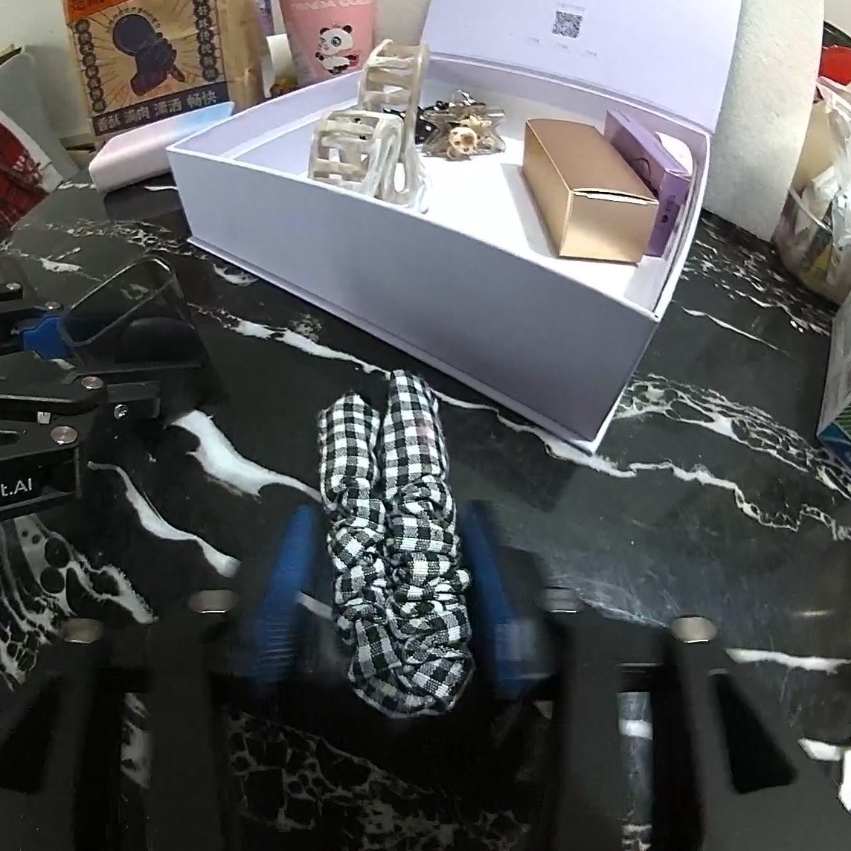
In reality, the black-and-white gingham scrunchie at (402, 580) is 0.03 meters wide.
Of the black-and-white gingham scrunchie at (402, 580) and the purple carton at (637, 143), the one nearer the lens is the black-and-white gingham scrunchie.
